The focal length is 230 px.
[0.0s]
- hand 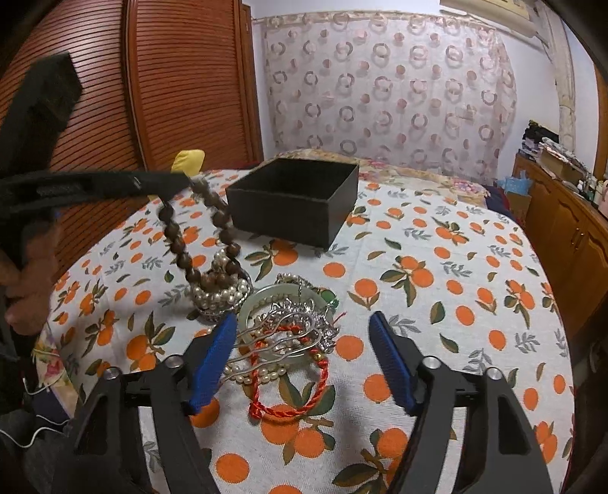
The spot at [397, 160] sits 186.4 cm from the camera.
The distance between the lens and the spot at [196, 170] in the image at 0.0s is 65.8 cm.
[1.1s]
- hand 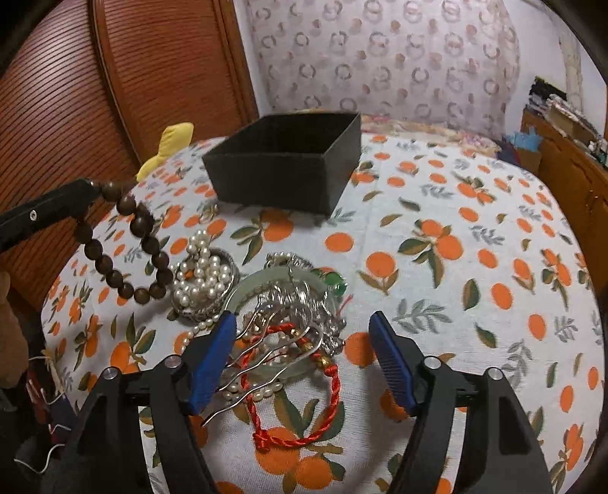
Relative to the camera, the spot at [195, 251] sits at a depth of 16.2 cm.
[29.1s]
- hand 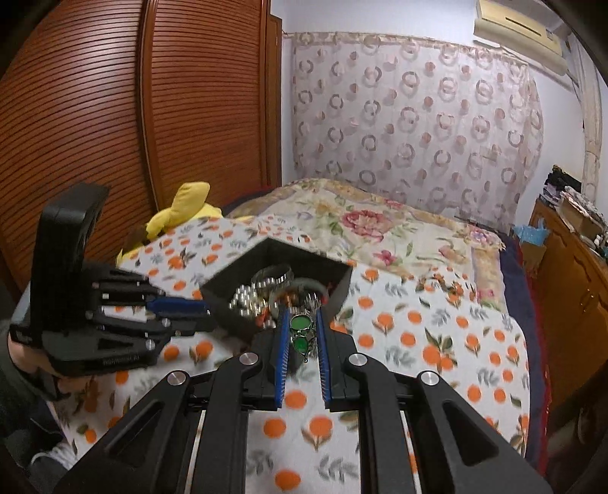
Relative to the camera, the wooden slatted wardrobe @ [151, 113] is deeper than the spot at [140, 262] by 25.1 cm.
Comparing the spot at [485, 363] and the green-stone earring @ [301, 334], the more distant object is the spot at [485, 363].
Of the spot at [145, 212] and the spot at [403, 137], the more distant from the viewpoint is the spot at [403, 137].
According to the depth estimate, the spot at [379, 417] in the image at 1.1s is 9.4 cm from the camera.
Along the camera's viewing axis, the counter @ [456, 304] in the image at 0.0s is 17.8 cm out.
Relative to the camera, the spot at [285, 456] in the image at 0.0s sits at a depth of 10.1 cm.
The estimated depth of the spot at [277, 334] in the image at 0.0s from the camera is 16.3 cm.
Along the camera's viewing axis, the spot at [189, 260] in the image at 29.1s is 37.5 cm out.
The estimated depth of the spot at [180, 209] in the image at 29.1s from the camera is 61.0 cm.
